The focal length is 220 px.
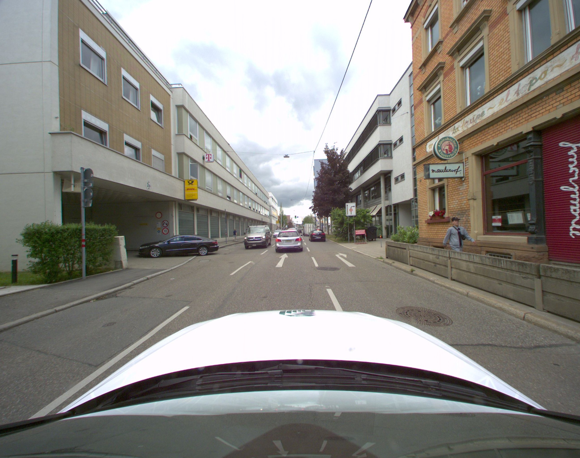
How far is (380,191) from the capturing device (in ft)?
83.8

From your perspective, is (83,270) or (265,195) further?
(265,195)

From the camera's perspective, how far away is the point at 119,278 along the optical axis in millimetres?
7297

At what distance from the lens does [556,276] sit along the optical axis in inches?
135

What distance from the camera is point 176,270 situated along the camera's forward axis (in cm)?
920

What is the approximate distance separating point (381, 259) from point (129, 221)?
763 inches

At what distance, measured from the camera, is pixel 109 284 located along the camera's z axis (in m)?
6.70

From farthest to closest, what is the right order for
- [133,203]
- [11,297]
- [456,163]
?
[133,203] → [456,163] → [11,297]

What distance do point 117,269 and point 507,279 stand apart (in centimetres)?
1243

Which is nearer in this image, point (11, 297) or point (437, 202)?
point (11, 297)

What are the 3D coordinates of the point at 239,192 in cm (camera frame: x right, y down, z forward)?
(-901, -572, 3574)

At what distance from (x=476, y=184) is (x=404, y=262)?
11.4ft

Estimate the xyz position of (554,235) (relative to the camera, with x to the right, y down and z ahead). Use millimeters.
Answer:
(6088, 182, 5068)

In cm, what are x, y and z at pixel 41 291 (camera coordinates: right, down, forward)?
(-681, 170, 585)

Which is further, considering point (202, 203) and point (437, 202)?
point (202, 203)

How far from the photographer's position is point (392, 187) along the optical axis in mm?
22632

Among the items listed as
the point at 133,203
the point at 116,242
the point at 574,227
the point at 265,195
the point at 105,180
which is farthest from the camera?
the point at 265,195

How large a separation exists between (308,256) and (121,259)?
847cm

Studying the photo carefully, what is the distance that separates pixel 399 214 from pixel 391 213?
1.40 meters

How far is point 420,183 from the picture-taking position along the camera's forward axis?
1016 centimetres

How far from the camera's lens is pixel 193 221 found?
2135cm

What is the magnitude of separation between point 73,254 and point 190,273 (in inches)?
145

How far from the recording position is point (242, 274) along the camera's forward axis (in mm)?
7415
